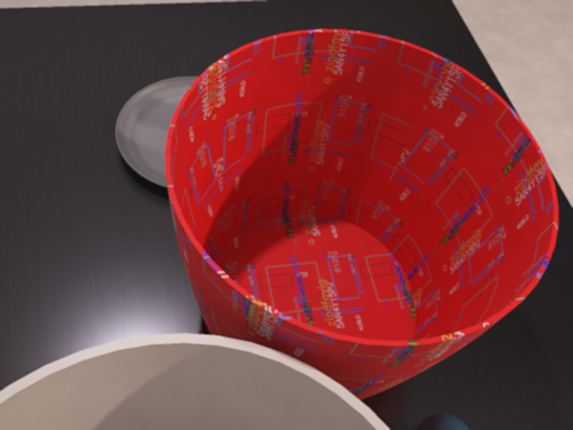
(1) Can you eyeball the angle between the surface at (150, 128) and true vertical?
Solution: 90°
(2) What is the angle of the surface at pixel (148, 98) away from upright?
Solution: 59°
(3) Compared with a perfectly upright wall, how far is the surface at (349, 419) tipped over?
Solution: 2°
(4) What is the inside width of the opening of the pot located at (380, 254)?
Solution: 21.8 cm
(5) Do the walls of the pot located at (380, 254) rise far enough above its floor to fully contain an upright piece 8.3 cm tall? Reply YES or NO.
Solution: YES
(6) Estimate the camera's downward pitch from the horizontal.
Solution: 55°
